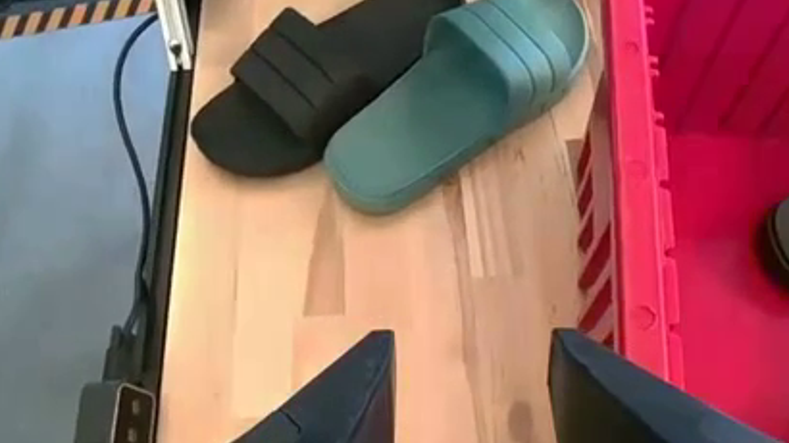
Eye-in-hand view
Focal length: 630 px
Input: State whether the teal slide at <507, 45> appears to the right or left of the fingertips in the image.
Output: right
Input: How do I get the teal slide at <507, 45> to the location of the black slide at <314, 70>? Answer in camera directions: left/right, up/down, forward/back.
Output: 0.151m left, 0.011m down, 0.028m forward
